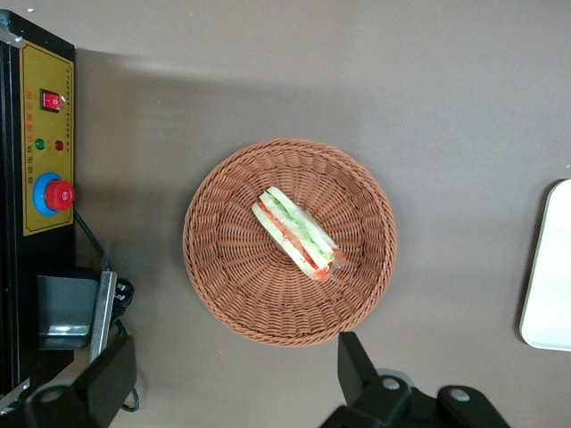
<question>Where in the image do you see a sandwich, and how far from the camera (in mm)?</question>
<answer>(299, 234), 424 mm</answer>
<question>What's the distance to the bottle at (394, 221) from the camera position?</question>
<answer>Not in the image.</answer>
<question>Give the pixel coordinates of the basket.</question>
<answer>(228, 259)</answer>
